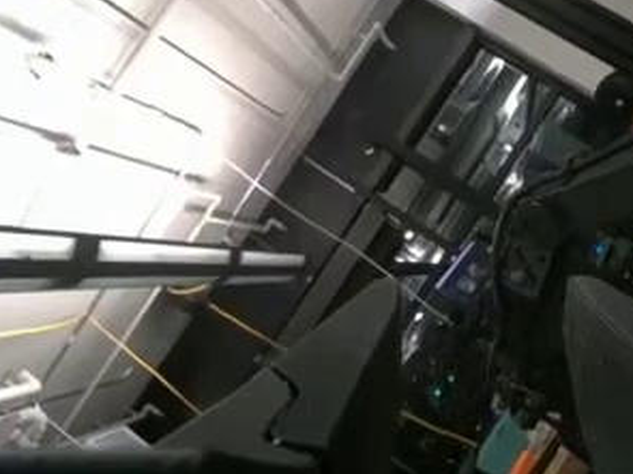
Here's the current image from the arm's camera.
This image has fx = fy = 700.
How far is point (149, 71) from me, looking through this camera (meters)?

3.518 meters.

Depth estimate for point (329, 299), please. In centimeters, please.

488.8 centimeters.

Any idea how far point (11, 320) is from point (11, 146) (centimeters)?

108.4 centimeters.

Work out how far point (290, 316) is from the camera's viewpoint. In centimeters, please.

495.0 centimeters.

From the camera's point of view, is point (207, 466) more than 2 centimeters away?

Yes.

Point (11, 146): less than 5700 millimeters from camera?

Yes.

